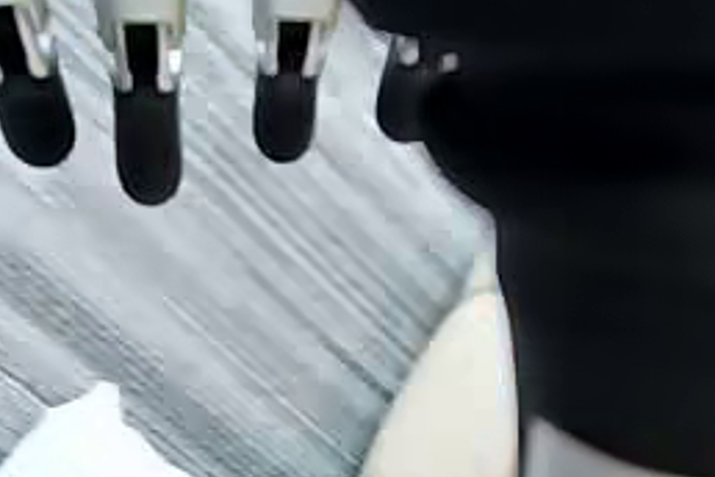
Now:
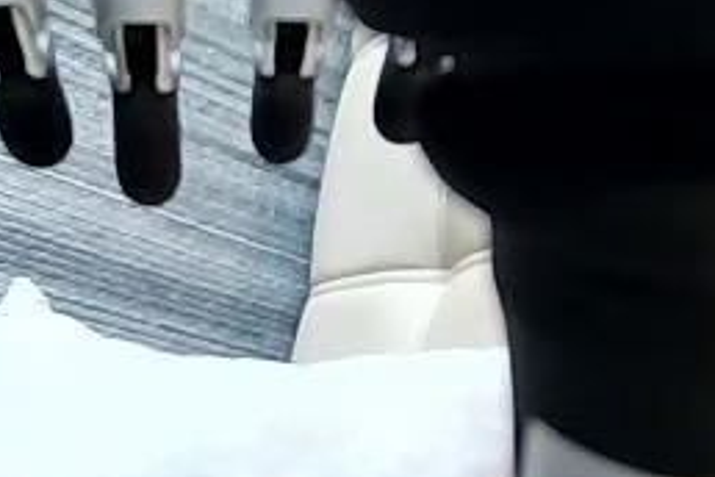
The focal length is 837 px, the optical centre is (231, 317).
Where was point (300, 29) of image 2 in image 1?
on the gripper
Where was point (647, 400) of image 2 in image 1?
on the gripper
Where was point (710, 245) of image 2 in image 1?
on the gripper
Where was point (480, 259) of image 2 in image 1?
out of view
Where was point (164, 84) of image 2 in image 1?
on the gripper
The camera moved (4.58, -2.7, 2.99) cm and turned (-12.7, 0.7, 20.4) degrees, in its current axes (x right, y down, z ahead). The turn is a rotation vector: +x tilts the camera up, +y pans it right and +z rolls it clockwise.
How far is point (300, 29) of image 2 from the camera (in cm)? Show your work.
In image 1: it moves with the camera, so can't triangulate
Depth: about 15.5 cm
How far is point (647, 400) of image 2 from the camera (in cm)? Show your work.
In image 1: it moves with the camera, so can't triangulate
Depth: about 6.3 cm
